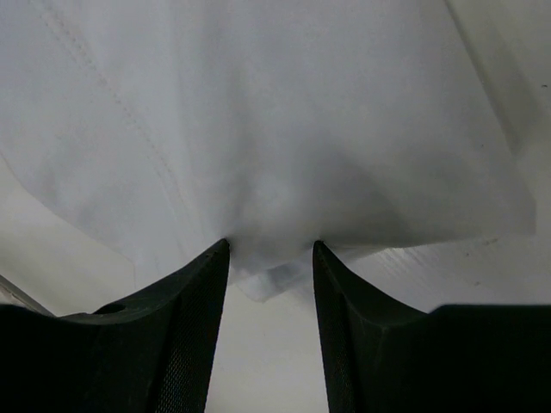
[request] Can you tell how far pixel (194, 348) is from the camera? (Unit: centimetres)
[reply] 9 centimetres.
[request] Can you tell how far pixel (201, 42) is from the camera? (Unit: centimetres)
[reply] 12 centimetres.
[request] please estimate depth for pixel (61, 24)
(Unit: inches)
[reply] 6 inches.
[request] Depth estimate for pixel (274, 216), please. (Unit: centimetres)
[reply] 15 centimetres.
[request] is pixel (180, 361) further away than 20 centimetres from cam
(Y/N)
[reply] N.
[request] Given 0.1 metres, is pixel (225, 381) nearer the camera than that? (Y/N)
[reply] N.
